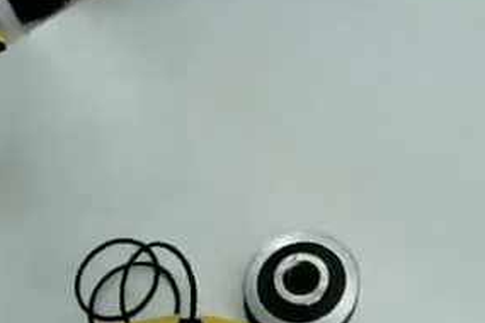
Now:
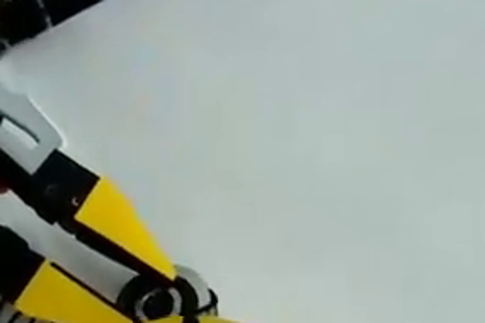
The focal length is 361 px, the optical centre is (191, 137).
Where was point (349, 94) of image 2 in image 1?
[451, 58]
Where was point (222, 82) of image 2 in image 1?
[320, 33]
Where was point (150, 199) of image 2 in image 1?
[252, 144]
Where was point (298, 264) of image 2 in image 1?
[411, 223]
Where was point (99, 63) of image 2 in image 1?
[184, 7]
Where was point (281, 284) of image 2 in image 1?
[394, 244]
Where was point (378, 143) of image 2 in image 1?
[482, 110]
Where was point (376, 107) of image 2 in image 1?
[478, 75]
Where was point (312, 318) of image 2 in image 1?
[423, 282]
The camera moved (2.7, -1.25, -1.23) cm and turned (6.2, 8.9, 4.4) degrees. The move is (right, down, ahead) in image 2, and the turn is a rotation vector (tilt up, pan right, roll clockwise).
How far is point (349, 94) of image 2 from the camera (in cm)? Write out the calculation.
Match in image 1: (451, 58)
Lens distortion: too large to triangulate
Depth by eye ≈ 22.9 cm
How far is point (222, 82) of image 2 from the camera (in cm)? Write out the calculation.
Match in image 1: (320, 33)
Lens distortion: too large to triangulate
Depth by eye ≈ 27.9 cm
